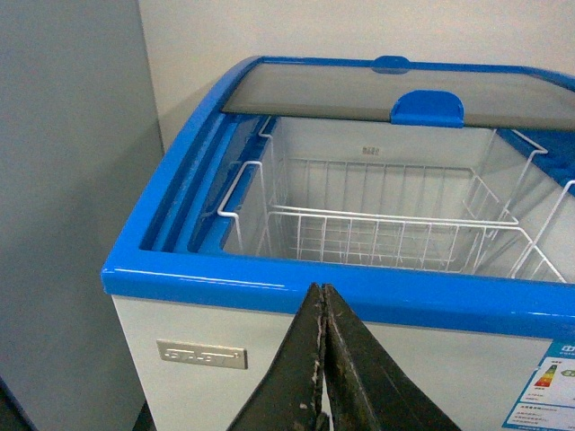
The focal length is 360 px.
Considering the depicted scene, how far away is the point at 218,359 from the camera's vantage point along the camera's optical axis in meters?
0.28

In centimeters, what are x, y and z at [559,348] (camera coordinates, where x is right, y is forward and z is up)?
(17.8, 23.3, -8.4)

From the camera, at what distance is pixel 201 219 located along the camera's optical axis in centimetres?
31.8

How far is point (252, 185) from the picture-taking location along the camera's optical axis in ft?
1.41

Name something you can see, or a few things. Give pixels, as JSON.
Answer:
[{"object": "white wire basket", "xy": [377, 229]}]

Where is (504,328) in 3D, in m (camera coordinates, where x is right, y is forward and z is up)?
(0.136, 0.222, -0.067)

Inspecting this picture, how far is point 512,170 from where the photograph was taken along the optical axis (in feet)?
1.90

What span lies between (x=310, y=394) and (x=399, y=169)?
0.71 meters

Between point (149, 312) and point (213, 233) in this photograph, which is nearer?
point (149, 312)

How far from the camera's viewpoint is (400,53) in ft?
2.18

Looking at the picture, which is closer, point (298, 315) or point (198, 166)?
point (298, 315)

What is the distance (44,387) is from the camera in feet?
1.62

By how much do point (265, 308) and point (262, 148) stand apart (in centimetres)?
31.1

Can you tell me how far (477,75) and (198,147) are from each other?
51.3cm

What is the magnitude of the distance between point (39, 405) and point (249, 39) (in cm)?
67.9

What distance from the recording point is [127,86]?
2.124ft

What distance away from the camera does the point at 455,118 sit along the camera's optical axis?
39.3 centimetres

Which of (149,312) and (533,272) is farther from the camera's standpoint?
(533,272)
